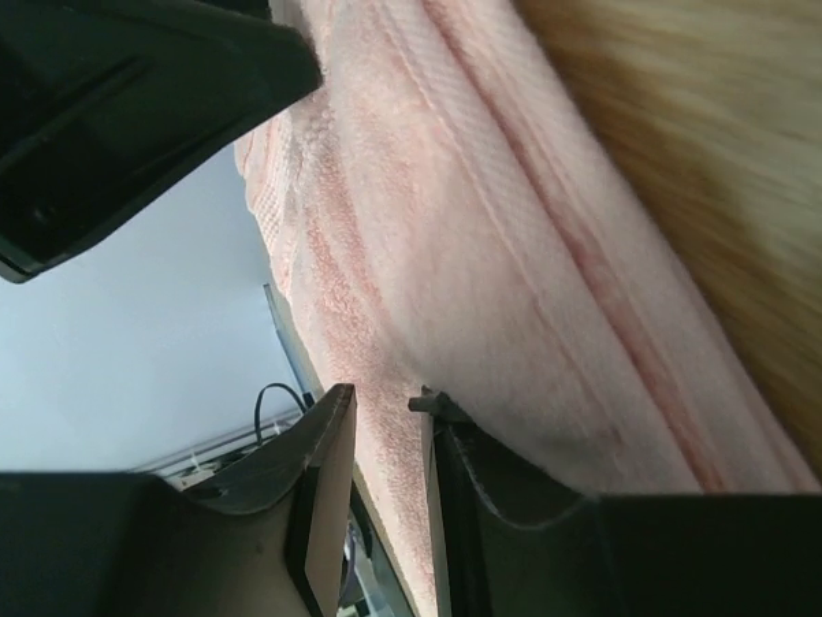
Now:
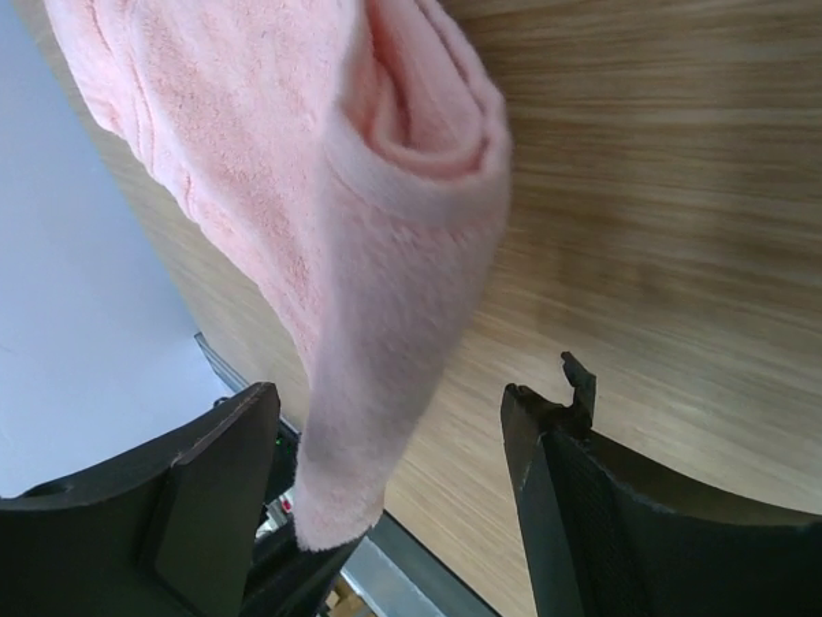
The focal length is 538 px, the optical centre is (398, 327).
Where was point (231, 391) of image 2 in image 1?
[284, 346]
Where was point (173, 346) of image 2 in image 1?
[238, 287]
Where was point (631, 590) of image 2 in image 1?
on the gripper
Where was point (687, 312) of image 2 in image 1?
out of view
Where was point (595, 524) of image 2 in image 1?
on the gripper
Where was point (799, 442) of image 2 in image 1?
out of view
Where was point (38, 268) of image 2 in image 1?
hidden
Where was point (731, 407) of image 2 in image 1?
out of view
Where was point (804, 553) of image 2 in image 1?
on the gripper
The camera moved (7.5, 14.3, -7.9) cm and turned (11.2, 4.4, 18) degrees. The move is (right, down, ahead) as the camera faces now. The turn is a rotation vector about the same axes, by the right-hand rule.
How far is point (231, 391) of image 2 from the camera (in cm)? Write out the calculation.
In image 1: (284, 346)
Lens distortion: small
With the camera's turn undone = (284, 346) rotated by (-11.2, -4.4, -18) degrees = (265, 496)
Parallax in y = 496 - 391 = 105 px
Pixels from centre = 496 - 327 = 169 px
Depth = (focal length × move down - pixels from centre × move ahead) / parallax = (538 × 14.3 - 169 × (-7.9)) / 105 = (7693.4 - (-1335.1)) / 105 = 9028.5 / 105 = 86.0 cm
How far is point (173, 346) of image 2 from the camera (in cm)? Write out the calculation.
In image 1: (238, 287)
Lens distortion: small
With the camera's turn undone = (238, 287) rotated by (-11.2, -4.4, -18) degrees = (202, 452)
Parallax in y = 452 - 346 = 106 px
Pixels from centre = 452 - 327 = 125 px
Depth = (focal length × move down - pixels from centre × move ahead) / parallax = (538 × 14.3 - 125 × (-7.9)) / 106 = (7693.4 - (-987.5)) / 106 = 8680.9 / 106 = 81.9 cm
